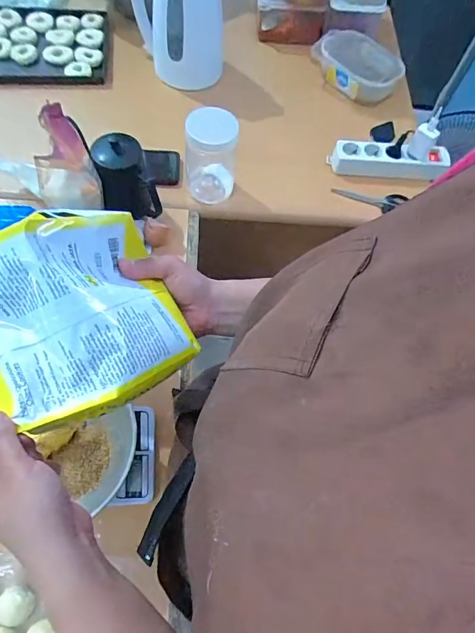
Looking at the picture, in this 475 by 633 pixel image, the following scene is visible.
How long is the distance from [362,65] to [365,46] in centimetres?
6.8

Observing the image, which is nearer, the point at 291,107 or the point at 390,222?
the point at 390,222

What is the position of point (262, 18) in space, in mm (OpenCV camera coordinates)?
(53, -663, 1017)

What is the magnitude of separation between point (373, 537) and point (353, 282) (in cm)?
12.8

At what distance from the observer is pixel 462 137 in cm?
136.1

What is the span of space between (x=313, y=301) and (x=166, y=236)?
539mm

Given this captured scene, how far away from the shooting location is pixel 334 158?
0.878 metres

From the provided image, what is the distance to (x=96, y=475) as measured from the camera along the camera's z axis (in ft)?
1.612

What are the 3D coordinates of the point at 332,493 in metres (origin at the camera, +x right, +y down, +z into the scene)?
(0.044, 0.082, 0.175)

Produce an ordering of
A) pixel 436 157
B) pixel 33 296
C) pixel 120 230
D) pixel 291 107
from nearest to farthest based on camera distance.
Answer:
pixel 33 296, pixel 120 230, pixel 436 157, pixel 291 107

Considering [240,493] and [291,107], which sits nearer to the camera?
[240,493]

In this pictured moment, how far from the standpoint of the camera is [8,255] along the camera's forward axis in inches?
12.14

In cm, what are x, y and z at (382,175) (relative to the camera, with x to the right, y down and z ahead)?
(29.6, -28.0, 87.9)

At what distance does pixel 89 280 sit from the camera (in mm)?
338

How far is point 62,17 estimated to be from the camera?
102.2 centimetres

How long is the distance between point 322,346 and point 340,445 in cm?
5.4

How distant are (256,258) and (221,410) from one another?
682 mm

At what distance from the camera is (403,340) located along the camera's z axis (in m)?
0.193

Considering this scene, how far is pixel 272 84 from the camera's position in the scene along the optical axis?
0.990 m

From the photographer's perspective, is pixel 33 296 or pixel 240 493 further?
pixel 33 296

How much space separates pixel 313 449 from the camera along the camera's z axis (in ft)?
0.623

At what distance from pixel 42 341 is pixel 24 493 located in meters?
0.120

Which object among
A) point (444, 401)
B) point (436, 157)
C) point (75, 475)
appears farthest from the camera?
point (436, 157)
